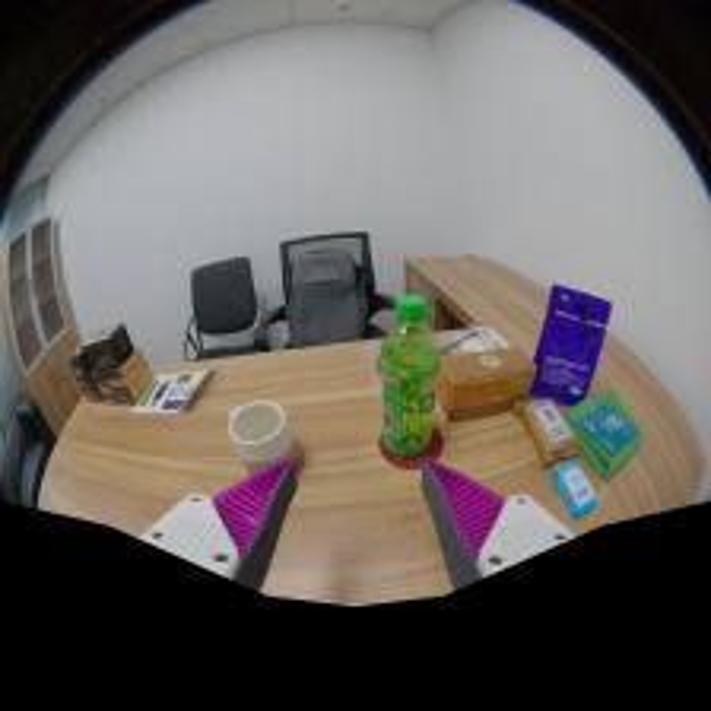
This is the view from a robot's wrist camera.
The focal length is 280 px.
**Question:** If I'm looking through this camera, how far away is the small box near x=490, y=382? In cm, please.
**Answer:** approximately 35.1 centimeters

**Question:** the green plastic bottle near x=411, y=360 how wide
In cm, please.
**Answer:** approximately 5.5 centimeters

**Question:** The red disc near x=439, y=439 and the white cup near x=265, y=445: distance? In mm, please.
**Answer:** approximately 226 millimeters

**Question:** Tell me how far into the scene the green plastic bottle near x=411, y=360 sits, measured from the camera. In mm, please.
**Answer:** approximately 262 millimeters

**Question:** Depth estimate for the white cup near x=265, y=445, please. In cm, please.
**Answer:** approximately 28.4 centimeters

